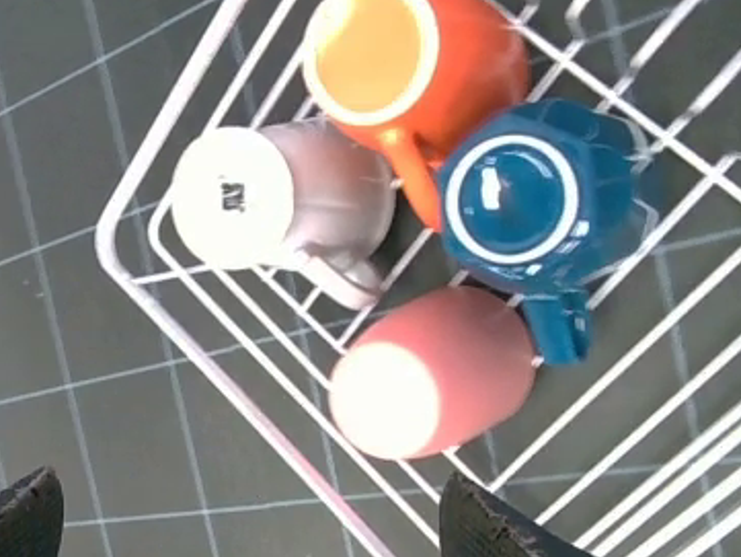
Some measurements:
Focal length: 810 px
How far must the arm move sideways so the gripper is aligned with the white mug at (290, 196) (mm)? right 14 mm
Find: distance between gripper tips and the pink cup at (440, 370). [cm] 20.4 cm
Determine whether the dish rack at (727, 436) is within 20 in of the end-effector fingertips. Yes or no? yes
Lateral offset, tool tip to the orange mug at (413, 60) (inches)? right 2.4 in
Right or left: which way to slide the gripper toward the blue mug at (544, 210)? right
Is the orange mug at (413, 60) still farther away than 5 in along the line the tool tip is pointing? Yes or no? yes
